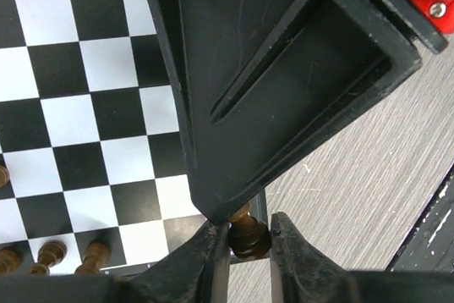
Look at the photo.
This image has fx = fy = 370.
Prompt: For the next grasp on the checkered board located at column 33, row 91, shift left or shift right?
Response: left

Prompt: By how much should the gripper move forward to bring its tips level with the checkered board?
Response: 10.6 cm

